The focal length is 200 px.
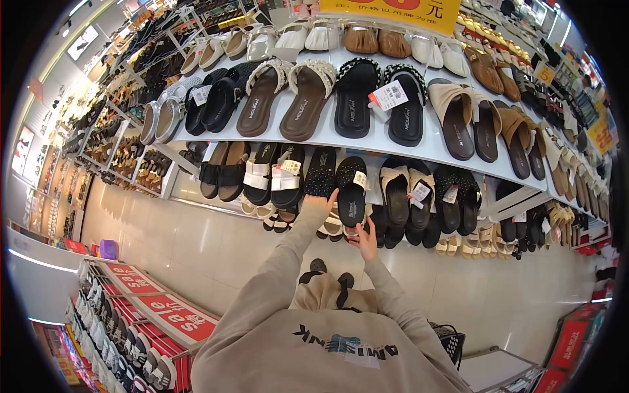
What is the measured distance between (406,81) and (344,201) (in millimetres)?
400

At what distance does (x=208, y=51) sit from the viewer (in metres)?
0.478

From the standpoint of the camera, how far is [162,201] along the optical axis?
5.538ft

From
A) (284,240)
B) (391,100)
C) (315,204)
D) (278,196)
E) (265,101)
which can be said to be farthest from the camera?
(278,196)

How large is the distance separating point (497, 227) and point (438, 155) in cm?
94.2

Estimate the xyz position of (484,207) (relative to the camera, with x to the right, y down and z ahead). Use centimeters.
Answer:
(57.8, 2.5, 53.1)

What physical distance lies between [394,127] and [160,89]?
9.378ft

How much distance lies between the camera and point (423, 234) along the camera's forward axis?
84.3 centimetres

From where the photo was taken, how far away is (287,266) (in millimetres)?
452

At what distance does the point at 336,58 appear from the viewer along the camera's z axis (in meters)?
0.442

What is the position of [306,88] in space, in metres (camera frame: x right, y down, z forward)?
(-0.026, -0.241, 0.387)

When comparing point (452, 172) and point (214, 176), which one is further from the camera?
point (214, 176)

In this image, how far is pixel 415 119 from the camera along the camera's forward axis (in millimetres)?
336

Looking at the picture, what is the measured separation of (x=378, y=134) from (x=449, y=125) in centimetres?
15.6

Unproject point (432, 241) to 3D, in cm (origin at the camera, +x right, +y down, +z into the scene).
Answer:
(55.0, 20.0, 85.2)

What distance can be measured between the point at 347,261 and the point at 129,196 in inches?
110.11

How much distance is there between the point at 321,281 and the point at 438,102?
0.601 metres

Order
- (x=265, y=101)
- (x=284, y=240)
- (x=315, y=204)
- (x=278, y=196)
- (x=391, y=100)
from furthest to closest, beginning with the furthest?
(x=278, y=196), (x=315, y=204), (x=284, y=240), (x=265, y=101), (x=391, y=100)

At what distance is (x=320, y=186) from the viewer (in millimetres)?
609

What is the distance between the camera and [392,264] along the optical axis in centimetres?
146.8

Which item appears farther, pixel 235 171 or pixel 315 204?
pixel 235 171

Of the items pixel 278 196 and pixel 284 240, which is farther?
pixel 278 196

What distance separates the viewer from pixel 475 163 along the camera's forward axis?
313 millimetres
